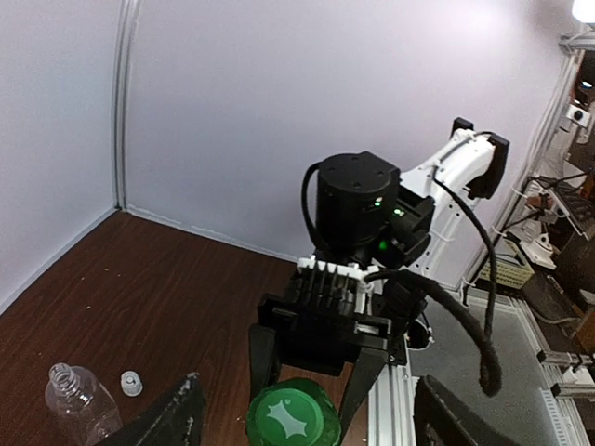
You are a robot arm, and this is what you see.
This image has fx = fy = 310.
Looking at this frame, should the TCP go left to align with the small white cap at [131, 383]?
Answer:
Yes.
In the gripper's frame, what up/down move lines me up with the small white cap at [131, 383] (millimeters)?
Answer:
Down 275 mm.
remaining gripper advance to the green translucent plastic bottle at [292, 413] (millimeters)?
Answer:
17 mm.
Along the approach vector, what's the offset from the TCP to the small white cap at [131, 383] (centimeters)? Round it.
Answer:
19 cm.
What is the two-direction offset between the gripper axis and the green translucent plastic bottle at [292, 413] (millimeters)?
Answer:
Left 7 mm; down 39 mm.
